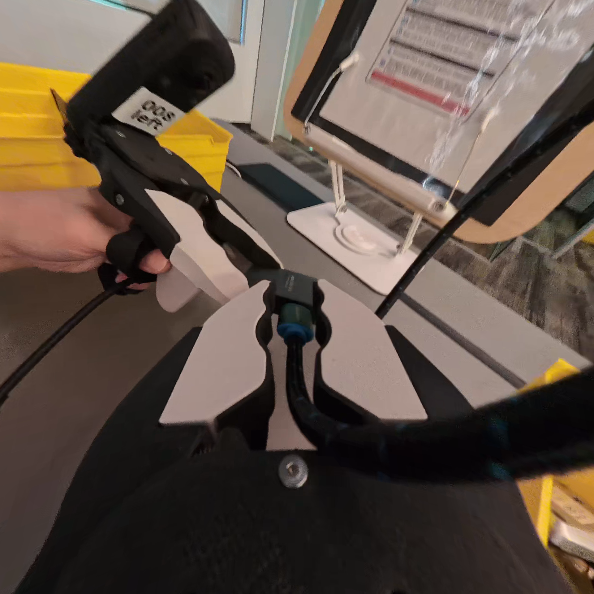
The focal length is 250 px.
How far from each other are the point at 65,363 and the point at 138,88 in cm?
20.1

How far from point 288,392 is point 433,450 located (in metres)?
0.054

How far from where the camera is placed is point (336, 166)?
1.227ft

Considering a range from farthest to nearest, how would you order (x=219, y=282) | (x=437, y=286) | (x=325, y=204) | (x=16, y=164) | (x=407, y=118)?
1. (x=325, y=204)
2. (x=437, y=286)
3. (x=407, y=118)
4. (x=16, y=164)
5. (x=219, y=282)

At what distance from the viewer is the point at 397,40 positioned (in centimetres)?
26.7

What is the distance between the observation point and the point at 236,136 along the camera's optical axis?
2.128ft

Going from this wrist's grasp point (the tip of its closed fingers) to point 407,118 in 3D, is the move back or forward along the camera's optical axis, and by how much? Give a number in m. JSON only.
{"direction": "forward", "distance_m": 0.125}

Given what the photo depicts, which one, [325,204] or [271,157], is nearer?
[325,204]

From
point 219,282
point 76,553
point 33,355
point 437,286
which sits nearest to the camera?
point 76,553

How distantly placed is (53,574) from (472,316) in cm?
46.3

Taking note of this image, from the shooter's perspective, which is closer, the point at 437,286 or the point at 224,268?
the point at 224,268

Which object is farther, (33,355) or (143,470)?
(33,355)

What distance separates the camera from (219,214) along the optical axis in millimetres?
192

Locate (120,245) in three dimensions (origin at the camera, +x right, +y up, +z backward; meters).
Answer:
(-0.100, 0.029, -0.142)

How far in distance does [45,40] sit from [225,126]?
7.524 ft

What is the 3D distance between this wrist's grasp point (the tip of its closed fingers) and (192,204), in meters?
0.109

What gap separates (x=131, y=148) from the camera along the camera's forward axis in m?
0.153

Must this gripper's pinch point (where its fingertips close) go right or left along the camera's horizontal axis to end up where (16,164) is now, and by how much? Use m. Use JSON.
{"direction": "left", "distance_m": 0.243}

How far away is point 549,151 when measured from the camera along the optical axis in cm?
21.8

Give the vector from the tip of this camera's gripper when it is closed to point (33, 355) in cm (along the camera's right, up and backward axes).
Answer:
(-17.2, -4.5, -1.8)

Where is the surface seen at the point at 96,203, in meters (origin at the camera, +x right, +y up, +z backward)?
(-0.130, 0.061, -0.162)

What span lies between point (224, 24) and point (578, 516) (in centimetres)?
373.0

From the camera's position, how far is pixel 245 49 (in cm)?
265.4

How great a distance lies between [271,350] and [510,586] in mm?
221

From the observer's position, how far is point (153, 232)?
5.28 inches

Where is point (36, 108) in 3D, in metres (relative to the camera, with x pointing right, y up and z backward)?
(-0.348, 0.251, -0.333)

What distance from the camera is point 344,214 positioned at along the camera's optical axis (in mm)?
489
